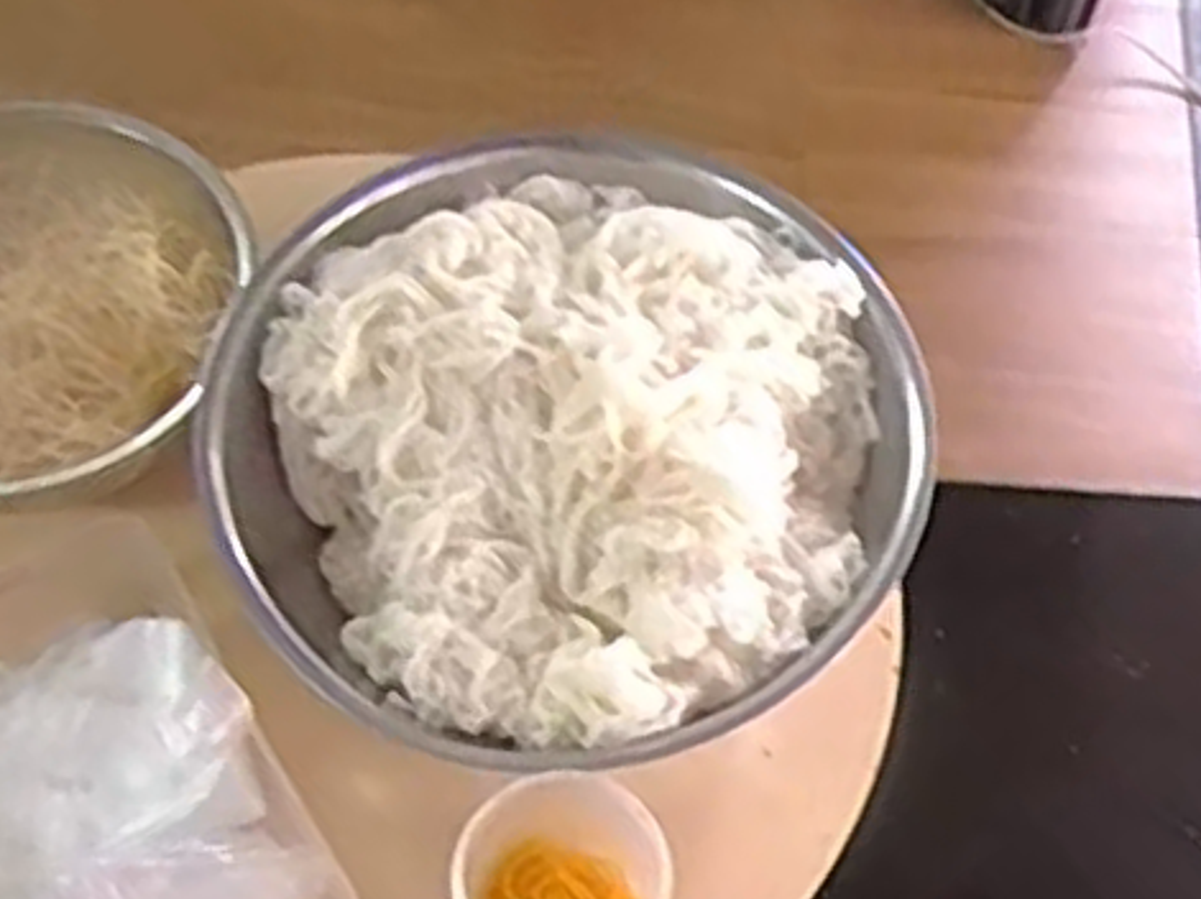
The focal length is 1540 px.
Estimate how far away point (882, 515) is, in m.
0.758
